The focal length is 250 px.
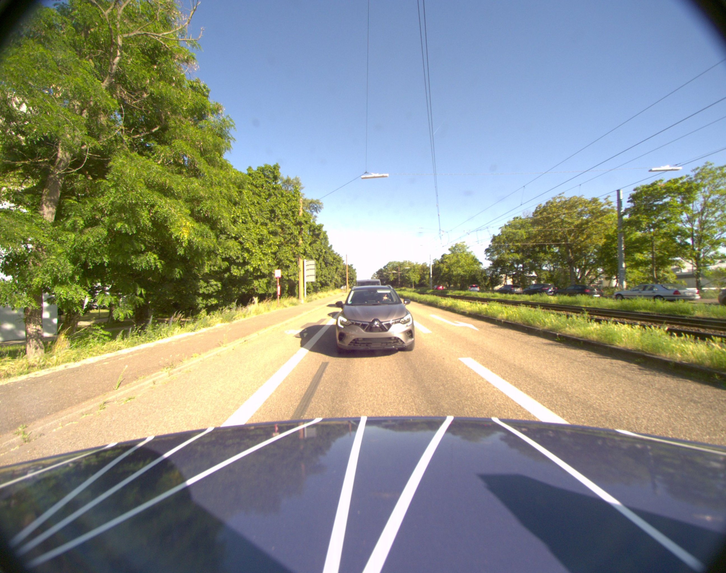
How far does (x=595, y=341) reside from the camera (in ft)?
19.3

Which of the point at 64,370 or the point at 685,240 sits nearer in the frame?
the point at 64,370

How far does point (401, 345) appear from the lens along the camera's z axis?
5.25 meters

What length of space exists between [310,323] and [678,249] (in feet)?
117

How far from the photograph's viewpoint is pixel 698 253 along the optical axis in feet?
78.1

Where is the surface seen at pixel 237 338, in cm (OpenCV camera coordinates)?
(-434, 168, 874)

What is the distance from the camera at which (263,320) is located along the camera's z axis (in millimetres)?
13272

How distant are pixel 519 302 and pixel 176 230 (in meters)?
23.0

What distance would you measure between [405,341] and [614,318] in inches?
433

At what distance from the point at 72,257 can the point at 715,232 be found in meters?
46.4

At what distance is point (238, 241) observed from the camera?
12156mm

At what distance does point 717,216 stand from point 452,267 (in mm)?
46420

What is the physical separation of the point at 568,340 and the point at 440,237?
19.4 metres

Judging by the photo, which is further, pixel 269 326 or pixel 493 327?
pixel 269 326

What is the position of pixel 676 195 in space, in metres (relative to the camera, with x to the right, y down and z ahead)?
(27.16, -8.13, 22.22)

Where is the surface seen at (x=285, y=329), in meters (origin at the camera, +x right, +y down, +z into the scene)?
(-3.39, 1.71, 10.91)

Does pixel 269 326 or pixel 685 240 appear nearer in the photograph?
pixel 269 326

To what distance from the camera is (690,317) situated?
10231mm

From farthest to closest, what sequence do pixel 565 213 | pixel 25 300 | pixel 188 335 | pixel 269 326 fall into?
pixel 565 213 → pixel 269 326 → pixel 188 335 → pixel 25 300

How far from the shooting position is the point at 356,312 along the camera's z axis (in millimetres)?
6012

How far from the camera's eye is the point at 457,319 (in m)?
12.0

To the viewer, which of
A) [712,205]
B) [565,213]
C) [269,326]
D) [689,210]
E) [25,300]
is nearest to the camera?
[25,300]

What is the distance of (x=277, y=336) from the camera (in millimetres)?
9183
